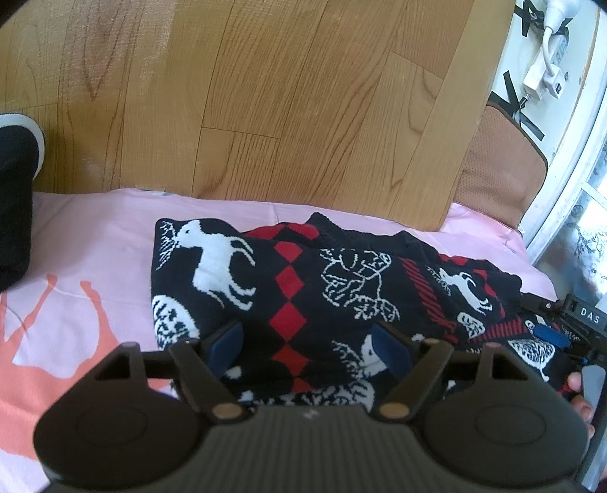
Depth to the spot at pixel (441, 353), please. Measure in m. A rough figure will do. Digits only. 0.09
The spot at pixel (401, 464) or the spot at pixel (165, 332), farther from camera? spot at pixel (165, 332)
Is the spot at pixel (228, 95) or the spot at pixel (210, 232) the nearer one? spot at pixel (210, 232)
Tell me how far into the scene the spot at pixel (461, 228) sits, measured from the camera. Measure in m. A rough figure will do. Digits only. 0.42
Could you estimate how far the spot at pixel (275, 129) is from the camera (m)? A rough figure will do. Digits only. 0.27
